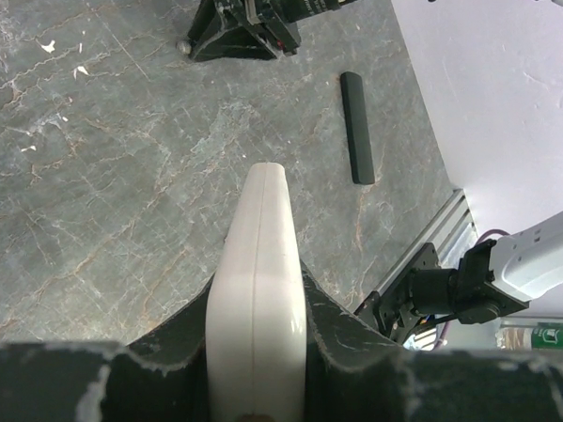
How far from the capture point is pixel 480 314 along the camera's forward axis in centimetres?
49.7

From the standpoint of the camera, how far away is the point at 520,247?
453 mm

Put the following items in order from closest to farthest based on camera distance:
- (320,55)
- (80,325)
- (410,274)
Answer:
(80,325)
(320,55)
(410,274)

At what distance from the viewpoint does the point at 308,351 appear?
2.69 inches

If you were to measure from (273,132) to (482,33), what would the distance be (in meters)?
0.457

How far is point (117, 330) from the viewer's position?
286 mm

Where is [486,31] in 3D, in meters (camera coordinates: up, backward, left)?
(0.290, -0.666, -0.331)

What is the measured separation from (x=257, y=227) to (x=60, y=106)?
0.807ft

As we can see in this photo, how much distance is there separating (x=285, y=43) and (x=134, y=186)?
0.161 metres

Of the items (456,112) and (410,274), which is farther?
(456,112)

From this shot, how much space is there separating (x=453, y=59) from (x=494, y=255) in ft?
1.273

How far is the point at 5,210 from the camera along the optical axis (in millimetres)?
247

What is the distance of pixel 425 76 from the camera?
742 mm

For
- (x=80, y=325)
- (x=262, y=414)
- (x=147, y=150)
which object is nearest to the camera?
(x=262, y=414)

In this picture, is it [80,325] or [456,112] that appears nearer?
[80,325]

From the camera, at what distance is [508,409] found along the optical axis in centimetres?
3.2

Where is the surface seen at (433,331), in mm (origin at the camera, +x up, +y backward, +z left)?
(-181, -615, -229)

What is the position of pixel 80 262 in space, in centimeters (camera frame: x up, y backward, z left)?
(-3.6, -27.4, 13.9)

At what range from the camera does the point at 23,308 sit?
24.5 cm

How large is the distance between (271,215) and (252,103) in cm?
33.1

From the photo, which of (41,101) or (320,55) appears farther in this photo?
(320,55)

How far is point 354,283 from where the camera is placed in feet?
1.637

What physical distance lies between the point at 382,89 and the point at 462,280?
0.997 feet
